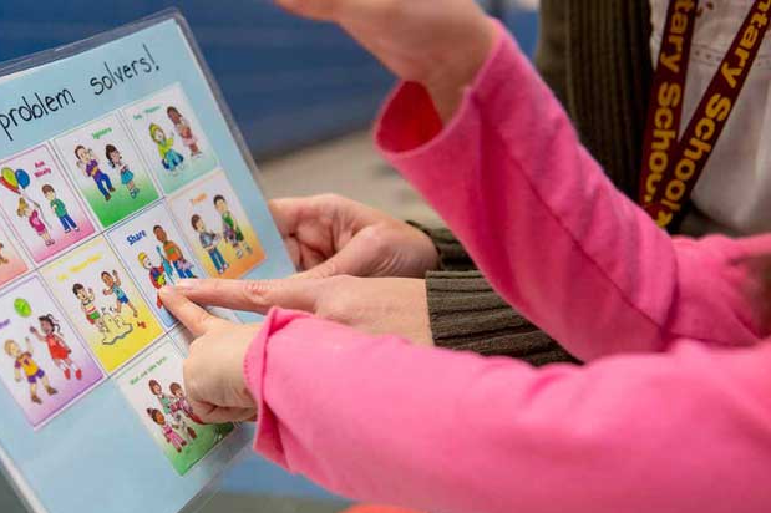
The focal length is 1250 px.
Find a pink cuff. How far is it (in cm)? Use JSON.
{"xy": [257, 385], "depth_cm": 59.6}
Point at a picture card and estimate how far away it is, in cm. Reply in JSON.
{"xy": [34, 350], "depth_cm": 63.5}
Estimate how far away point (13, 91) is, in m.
0.658
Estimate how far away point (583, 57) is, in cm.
87.3
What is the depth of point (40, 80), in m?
0.672
